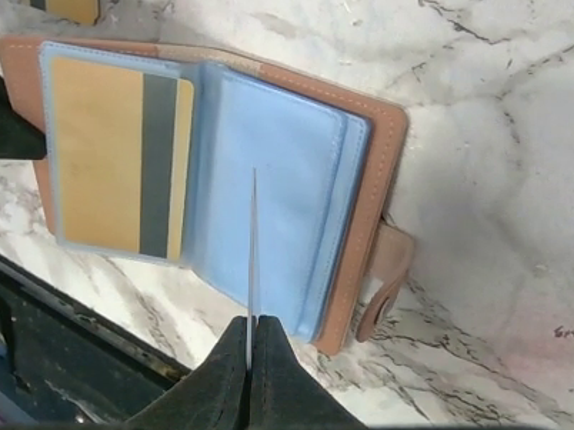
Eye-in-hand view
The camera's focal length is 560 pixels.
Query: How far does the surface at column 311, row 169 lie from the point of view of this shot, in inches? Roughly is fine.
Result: 8
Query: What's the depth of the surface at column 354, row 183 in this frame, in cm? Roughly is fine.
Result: 19
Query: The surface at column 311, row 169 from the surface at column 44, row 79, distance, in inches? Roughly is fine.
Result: 4
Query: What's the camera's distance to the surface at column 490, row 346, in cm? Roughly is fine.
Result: 19
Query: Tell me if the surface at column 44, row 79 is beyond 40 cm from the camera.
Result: no
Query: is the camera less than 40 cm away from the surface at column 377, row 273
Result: yes
